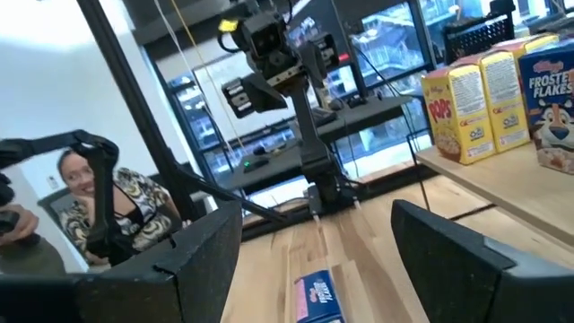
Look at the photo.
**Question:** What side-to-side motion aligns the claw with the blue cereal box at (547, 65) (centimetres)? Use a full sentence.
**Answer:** To line the gripper up with the blue cereal box at (547, 65), it needs to move 22.1 centimetres right.

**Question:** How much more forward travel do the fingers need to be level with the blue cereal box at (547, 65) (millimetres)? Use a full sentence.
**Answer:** The forward distance from the fingertips along the gripper's axis to the blue cereal box at (547, 65) is 181 millimetres.

